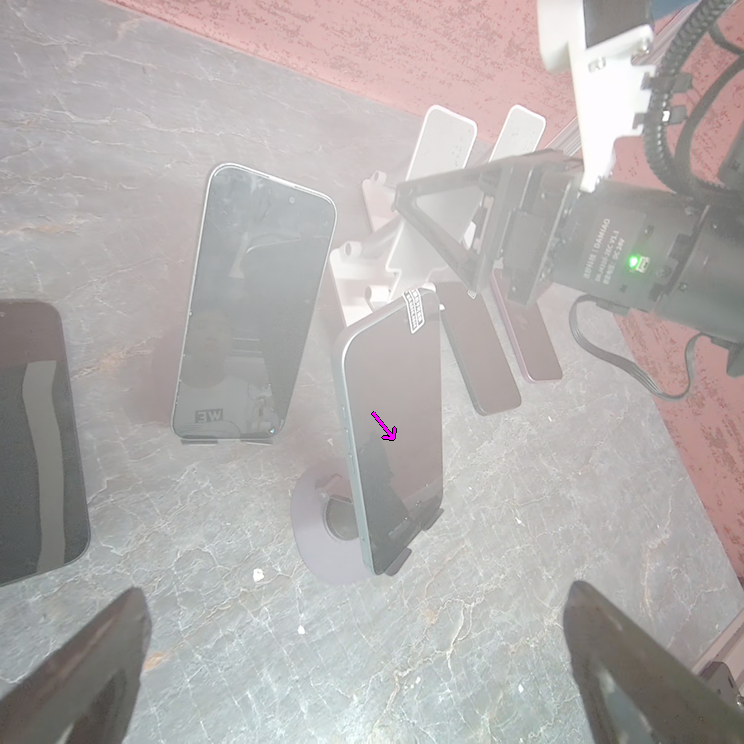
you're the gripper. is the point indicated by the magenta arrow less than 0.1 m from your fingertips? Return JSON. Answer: {"result": false}
